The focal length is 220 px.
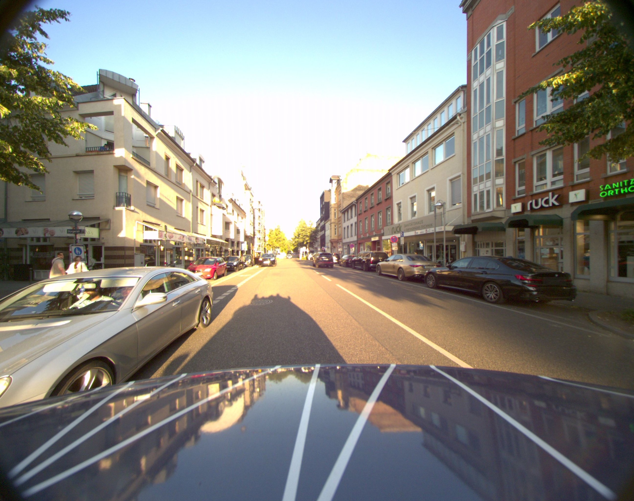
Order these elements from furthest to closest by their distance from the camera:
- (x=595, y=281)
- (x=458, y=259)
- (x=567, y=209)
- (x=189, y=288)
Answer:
(x=458, y=259), (x=567, y=209), (x=595, y=281), (x=189, y=288)

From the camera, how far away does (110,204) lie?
41.9 ft

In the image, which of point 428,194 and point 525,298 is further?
point 428,194

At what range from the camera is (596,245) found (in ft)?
25.1

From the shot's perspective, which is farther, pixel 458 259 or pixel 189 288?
pixel 458 259

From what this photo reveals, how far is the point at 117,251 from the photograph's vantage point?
12708mm

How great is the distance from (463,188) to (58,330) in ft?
54.8

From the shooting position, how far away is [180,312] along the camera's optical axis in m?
3.70

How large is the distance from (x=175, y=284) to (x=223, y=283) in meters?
9.48

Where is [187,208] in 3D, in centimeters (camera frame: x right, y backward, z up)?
(-1217, -2078, 411)

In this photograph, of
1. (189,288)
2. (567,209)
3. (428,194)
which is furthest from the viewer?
(428,194)

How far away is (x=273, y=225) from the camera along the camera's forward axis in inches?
2587

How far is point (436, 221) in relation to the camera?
46.8 ft

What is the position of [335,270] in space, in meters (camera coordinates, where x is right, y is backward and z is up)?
(1.61, -20.68, -1.59)

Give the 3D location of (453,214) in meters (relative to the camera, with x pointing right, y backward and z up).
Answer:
(8.76, -14.44, 2.47)

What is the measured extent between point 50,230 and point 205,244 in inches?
424

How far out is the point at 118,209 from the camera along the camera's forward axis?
12.6 meters

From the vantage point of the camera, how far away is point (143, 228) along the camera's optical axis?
1432 cm

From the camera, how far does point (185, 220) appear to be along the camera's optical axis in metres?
20.1

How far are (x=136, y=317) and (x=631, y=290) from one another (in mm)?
12711

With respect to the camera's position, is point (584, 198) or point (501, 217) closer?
point (584, 198)

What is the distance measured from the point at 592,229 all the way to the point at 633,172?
191 cm

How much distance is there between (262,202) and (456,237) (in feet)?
192
